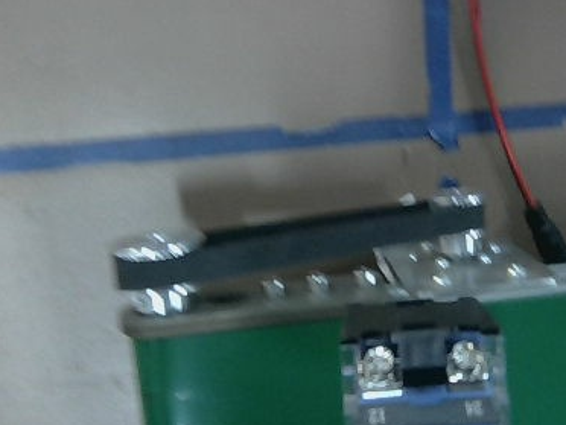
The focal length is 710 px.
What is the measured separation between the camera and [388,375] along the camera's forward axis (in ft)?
0.447

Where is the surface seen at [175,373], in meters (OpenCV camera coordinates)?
(-0.032, 0.049, 0.217)

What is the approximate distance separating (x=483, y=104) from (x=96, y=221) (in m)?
0.157

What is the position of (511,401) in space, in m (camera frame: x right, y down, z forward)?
(0.074, 0.061, 0.221)

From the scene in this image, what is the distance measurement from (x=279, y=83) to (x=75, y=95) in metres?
0.074

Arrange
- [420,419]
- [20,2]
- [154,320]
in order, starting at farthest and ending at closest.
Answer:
[20,2], [154,320], [420,419]

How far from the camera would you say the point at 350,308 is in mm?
159

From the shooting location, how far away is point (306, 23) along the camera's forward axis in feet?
0.877

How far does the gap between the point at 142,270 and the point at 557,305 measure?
128mm

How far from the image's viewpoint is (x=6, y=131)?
274 mm

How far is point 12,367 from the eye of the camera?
29.1 centimetres

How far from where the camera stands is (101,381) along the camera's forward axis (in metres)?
0.293

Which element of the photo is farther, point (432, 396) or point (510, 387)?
point (510, 387)

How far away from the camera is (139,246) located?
21.5 centimetres

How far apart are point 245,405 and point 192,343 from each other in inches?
1.02

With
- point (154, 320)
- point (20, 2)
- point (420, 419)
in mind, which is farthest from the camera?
point (20, 2)

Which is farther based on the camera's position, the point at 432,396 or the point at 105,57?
the point at 105,57

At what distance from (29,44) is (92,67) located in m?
0.022

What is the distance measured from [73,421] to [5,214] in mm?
88

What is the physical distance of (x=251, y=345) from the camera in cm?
21.6

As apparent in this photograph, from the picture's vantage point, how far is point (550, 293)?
0.215 metres

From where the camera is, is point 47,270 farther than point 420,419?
Yes

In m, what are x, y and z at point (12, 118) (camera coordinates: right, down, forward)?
(-0.098, -0.034, 0.273)
